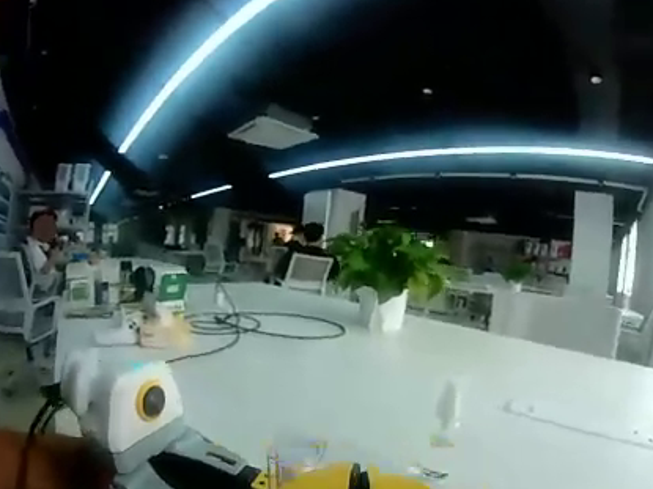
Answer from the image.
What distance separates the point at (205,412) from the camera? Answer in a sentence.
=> In this image, the depth of the point at (205,412) is roughly 0.38 m.
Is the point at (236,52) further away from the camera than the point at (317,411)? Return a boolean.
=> true
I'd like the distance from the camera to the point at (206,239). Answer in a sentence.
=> From where the picture was taken, the point at (206,239) is about 5.28 m away.
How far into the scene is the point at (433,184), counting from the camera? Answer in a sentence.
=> The distance between the camera and the point at (433,184) comes out to 5.10 m.
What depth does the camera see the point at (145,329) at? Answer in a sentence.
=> The photo places the point at (145,329) at a depth of 0.62 m.
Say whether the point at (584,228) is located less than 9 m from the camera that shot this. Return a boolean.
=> true
